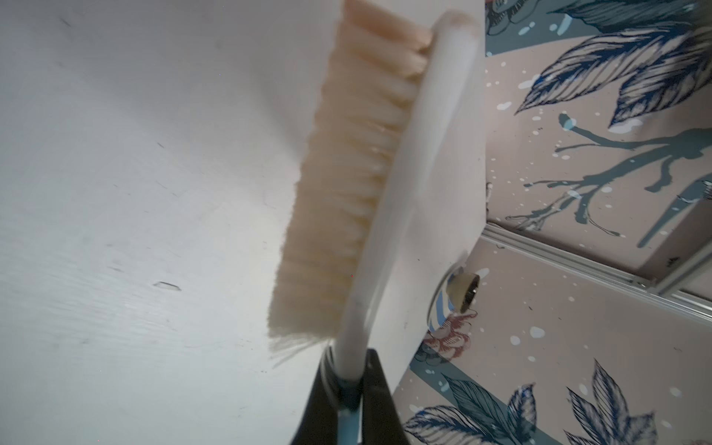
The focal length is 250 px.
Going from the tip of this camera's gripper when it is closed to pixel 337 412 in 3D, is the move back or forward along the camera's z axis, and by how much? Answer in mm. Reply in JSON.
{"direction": "back", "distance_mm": 29}

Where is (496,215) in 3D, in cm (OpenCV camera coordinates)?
(50.8, -0.6, 87.5)

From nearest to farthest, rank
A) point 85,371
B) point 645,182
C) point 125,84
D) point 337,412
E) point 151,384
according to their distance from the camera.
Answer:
point 337,412 → point 125,84 → point 85,371 → point 151,384 → point 645,182

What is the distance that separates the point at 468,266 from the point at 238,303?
82.1 cm

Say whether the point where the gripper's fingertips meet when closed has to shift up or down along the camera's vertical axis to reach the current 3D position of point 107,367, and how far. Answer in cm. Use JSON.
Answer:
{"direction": "down", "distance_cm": 5.2}

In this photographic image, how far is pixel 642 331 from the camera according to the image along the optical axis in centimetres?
61.8

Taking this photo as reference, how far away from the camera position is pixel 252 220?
0.747 ft

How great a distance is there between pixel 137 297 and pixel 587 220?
3.034 ft

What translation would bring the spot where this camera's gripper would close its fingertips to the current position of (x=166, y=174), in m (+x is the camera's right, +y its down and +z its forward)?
(-0.126, -0.078, 0.076)

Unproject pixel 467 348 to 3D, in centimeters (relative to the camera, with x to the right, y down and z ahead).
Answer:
(34.6, 36.8, 74.8)

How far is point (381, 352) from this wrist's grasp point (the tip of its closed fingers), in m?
0.506

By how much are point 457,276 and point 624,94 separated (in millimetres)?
491

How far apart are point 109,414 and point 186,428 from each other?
80mm

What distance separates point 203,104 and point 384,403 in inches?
7.69

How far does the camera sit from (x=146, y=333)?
7.63 inches

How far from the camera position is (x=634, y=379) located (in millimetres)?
582

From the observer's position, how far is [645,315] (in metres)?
0.630

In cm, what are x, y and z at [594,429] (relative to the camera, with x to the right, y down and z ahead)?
(55.3, 45.3, 56.7)

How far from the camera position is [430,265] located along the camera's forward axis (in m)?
0.594

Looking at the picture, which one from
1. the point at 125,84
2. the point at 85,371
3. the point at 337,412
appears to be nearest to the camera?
the point at 337,412

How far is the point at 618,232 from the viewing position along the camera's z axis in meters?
0.630

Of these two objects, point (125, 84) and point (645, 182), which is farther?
point (645, 182)

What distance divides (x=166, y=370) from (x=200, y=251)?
103mm

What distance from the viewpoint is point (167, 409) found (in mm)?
226

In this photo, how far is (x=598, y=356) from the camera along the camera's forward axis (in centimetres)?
62.7

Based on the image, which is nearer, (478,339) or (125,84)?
(125,84)

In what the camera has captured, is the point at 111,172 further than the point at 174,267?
No
